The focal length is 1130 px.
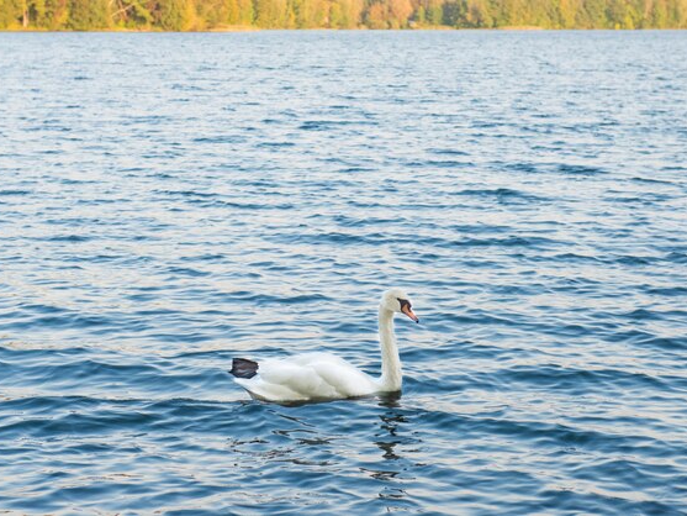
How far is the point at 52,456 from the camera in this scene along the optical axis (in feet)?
41.5

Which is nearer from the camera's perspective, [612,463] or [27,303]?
[612,463]

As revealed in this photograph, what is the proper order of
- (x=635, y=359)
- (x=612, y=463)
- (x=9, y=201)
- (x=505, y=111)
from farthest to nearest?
(x=505, y=111) > (x=9, y=201) > (x=635, y=359) > (x=612, y=463)

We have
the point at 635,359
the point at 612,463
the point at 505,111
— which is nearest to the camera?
the point at 612,463

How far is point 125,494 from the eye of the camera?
11.6 metres

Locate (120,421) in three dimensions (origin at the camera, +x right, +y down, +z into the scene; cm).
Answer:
(-271, 198, 1372)

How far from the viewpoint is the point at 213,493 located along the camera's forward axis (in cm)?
1176

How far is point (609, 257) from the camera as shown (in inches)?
909

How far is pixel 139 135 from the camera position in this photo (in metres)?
44.7

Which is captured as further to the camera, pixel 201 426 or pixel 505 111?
pixel 505 111

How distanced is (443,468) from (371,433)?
1.30m

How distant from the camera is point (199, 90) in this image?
70.0m

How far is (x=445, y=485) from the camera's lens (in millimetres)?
12068

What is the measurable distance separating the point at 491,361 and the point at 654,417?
295cm

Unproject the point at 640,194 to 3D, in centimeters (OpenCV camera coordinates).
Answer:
(803, -172, 3073)

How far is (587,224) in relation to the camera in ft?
87.2

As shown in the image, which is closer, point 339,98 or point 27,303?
point 27,303

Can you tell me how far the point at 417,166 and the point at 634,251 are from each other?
13669mm

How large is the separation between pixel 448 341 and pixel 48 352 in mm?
5999

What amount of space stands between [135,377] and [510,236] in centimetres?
1199

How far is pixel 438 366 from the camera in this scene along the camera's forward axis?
16.3 m

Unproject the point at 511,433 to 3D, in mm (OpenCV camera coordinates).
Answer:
(2005, 2101, 13571)

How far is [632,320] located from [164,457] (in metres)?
8.99
